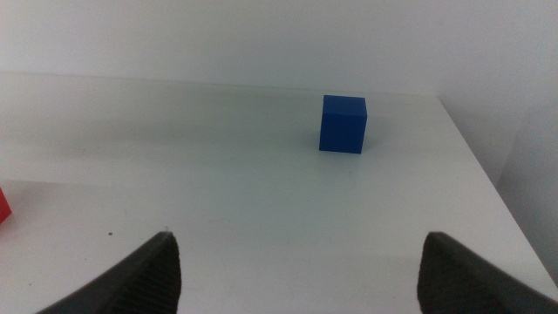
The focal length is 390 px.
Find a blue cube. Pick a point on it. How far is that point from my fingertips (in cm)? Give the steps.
Where the fingertips would meet: pixel (301, 261), depth ≈ 11.9 cm
Blue cube: pixel (343, 112), depth ≈ 44.4 cm
Ahead = object depth - fingertip depth = 44.4 - 11.9 = 32.5 cm
Right of the fingertips ≈ 6.6 cm
Down from the fingertips ≈ -8.1 cm
Total distance = sqrt(ahead^2 + right^2 + down^2) = sqrt(32.5^2 + 6.6^2 + (-8.1)^2) = 34.1 cm
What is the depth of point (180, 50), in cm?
62.7
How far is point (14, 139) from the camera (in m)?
0.467
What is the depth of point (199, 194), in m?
0.401
